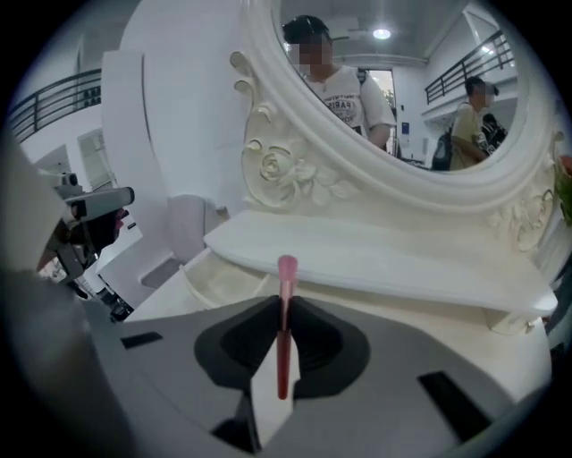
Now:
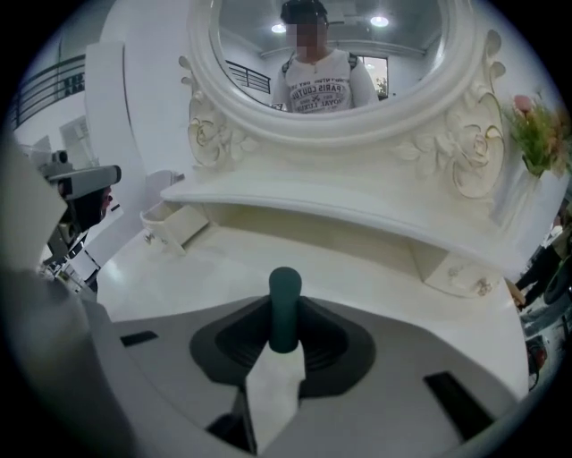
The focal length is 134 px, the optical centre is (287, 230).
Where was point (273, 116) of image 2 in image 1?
[394, 166]
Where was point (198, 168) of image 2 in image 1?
[254, 207]
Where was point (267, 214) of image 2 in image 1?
hidden
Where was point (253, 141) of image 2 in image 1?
[351, 187]
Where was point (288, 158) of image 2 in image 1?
[393, 215]
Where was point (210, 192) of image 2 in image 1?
[322, 269]
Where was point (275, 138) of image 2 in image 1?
[389, 192]
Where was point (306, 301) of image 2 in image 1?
on the gripper
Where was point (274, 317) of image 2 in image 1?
on the gripper
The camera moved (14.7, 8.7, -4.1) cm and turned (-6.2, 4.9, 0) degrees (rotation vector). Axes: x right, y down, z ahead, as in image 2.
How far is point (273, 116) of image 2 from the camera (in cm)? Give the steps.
In image 1: (394, 166)
Lens distortion: too large to triangulate
Depth ≈ 17.9 cm
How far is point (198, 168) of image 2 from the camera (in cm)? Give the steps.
In image 1: (254, 207)
Lens distortion: too large to triangulate
Depth ≈ 32.4 cm
